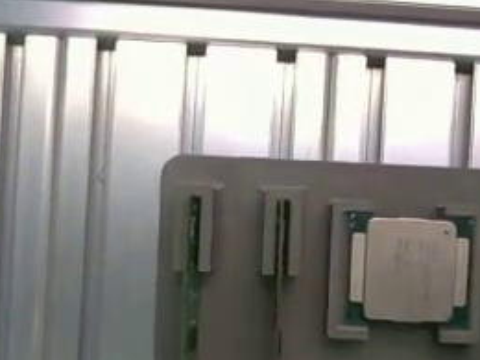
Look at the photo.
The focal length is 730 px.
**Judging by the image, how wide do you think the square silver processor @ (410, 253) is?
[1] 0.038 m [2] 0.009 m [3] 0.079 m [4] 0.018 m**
1

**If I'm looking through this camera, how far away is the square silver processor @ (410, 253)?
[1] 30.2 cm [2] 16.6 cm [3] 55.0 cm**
1

